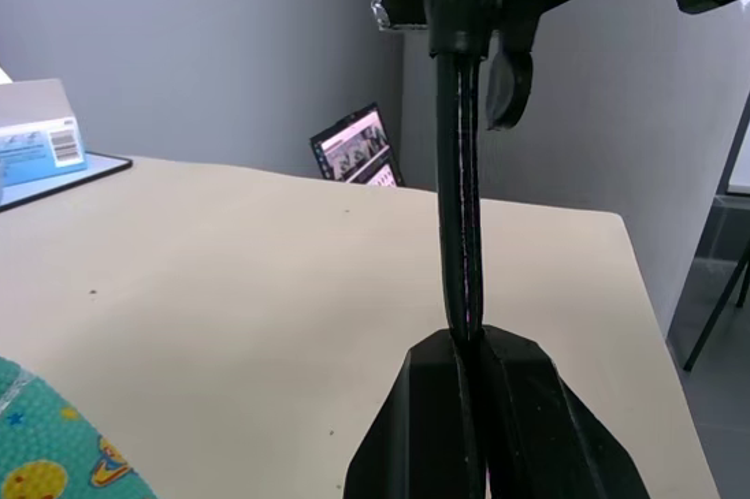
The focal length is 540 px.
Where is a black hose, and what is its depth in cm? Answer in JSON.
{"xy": [456, 67], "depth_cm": 9.6}
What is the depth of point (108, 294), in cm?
37.3
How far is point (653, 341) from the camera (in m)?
0.360
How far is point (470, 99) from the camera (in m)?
0.098
